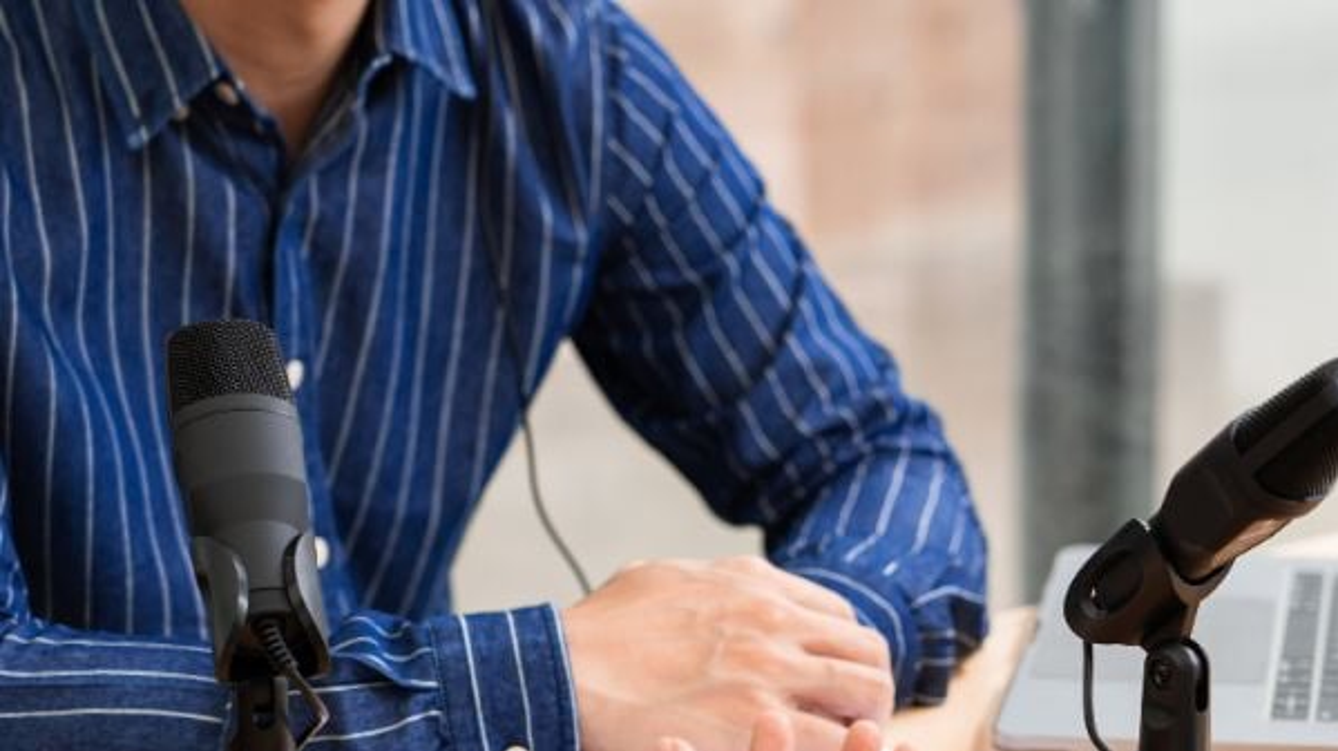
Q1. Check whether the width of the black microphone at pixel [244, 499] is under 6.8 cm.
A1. yep

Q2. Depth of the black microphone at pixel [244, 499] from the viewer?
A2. 1.431 m

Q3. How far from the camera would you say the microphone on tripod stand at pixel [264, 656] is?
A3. 1.431 m

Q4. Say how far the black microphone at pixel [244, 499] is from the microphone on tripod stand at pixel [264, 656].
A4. 0.066 m

